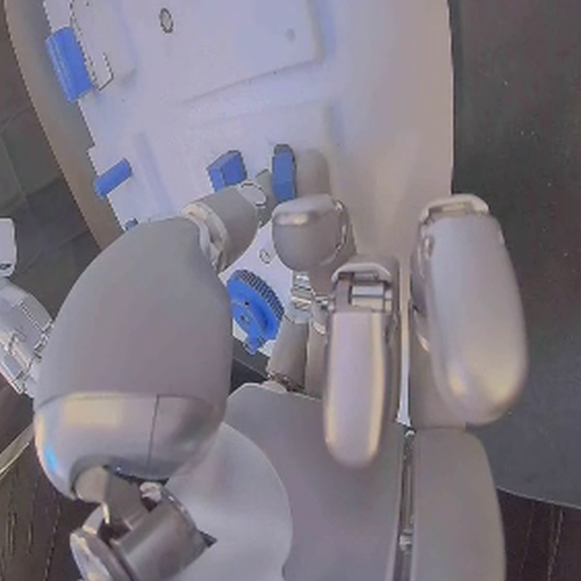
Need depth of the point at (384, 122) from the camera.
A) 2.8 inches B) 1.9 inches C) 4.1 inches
C)

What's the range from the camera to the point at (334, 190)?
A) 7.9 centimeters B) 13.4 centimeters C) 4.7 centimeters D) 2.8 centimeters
B)

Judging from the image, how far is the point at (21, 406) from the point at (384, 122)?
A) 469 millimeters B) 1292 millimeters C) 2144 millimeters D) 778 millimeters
B)

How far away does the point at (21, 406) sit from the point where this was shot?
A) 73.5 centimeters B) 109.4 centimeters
A)

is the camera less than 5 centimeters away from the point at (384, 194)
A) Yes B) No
B)

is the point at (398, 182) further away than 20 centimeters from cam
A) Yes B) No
B)

